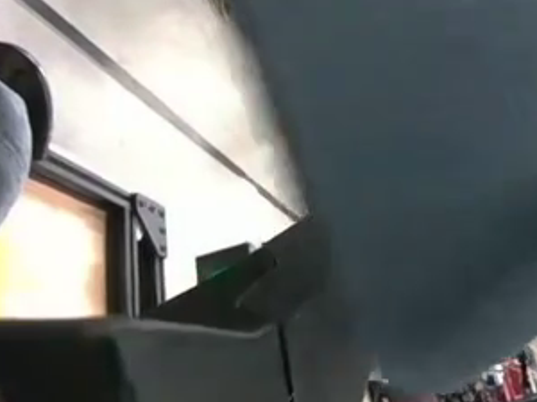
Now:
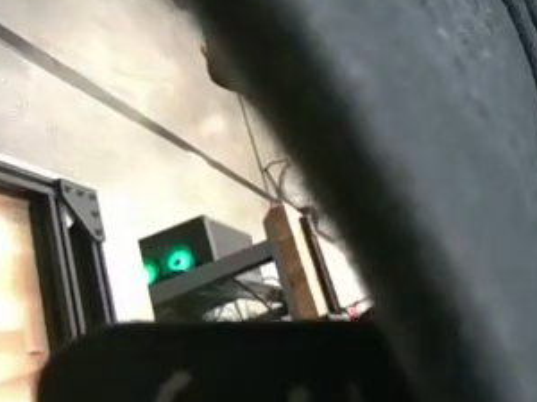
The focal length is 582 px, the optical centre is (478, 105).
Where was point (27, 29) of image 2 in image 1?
[113, 48]
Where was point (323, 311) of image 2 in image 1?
hidden
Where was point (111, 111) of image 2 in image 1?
[176, 132]
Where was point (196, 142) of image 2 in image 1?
[247, 169]
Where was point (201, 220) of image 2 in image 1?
[246, 246]
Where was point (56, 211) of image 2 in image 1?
[129, 224]
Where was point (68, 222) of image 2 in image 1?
[138, 236]
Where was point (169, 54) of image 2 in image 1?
[232, 83]
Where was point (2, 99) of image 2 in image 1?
[83, 111]
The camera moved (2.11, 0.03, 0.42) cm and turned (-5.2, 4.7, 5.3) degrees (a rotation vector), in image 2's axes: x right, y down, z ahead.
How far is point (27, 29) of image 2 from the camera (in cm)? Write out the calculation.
Match in image 1: (113, 48)
Lens distortion: too large to triangulate
Estimated depth ≈ 232.2 cm
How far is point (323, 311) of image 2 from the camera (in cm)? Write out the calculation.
Match in image 1: hidden, so can't triangulate
Estimated depth ≈ 158.9 cm
